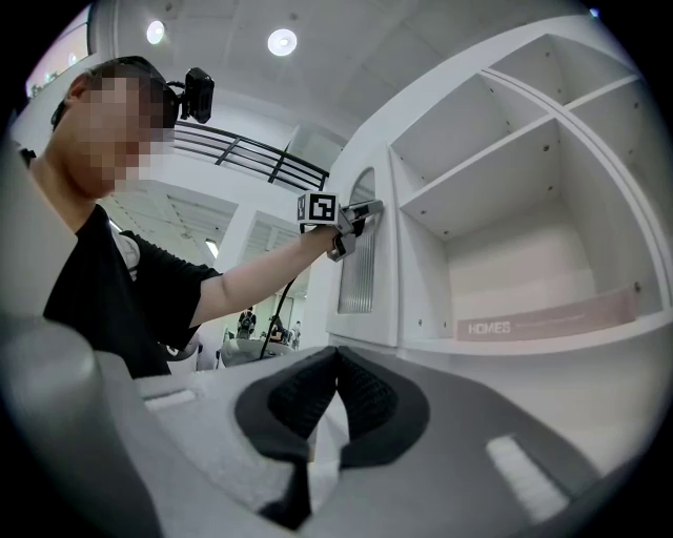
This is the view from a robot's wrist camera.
Report the depth value at the surface at (317, 289). Round it.
Answer:
~59 in.
Find the depth of the surface at (305, 182). Round it.
Answer:
~93 in.
Not the pixel distance, the real one: how far is the surface at (363, 281) from the surface at (220, 208)? Round it.
Answer:
~83 in.
How far are the surface at (317, 289) and the surface at (237, 348) from each other? Round it.
Answer:
~34 in.
What's the distance to the surface at (363, 281) from the camera position? Round it.
Answer:
~17 in.
Range to the surface at (436, 254)? Round it.
Answer:
~17 in.
How far is the surface at (284, 277) from where the picture was taken? Round it.
Answer:
~12 in.
